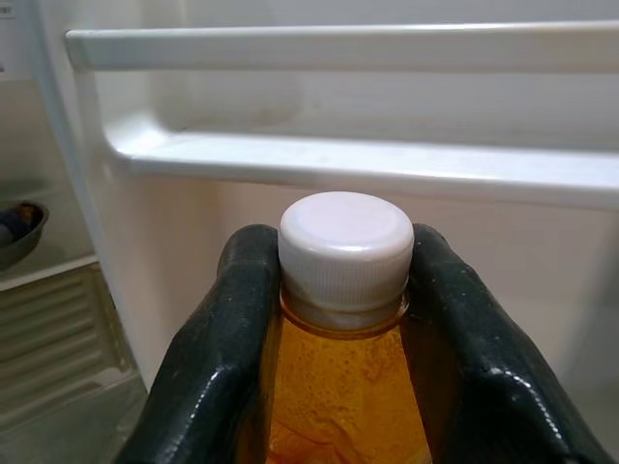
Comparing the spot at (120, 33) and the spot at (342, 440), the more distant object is the spot at (120, 33).
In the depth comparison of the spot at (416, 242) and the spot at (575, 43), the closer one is the spot at (416, 242).
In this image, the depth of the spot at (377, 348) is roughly 3 inches.
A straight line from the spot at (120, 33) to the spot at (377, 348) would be 6 inches long.
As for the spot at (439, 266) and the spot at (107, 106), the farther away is the spot at (107, 106).
